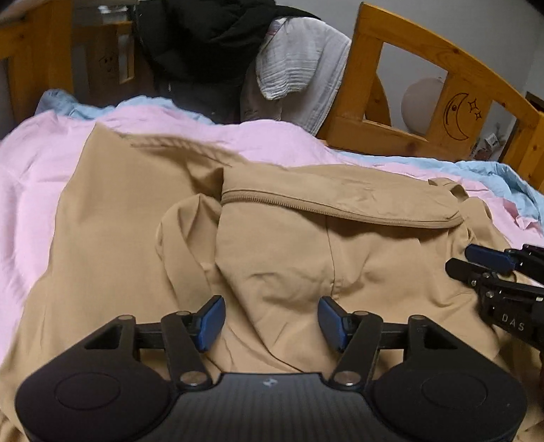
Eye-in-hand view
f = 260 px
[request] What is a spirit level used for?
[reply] It is used to check whether a surface is perfectly horizontal or vertical.
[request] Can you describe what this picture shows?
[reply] A crumpled tan garment lies on pink and blue bedding in front of wooden rails, with black gripper parts along the bottom and a black mechanical part at the right edge.
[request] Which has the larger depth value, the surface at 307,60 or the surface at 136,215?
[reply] surface at 307,60
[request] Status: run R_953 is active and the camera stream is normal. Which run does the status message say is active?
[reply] R_953
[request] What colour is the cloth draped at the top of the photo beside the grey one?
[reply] Black
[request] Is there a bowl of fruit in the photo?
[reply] No, there is no bowl of fruit in view.
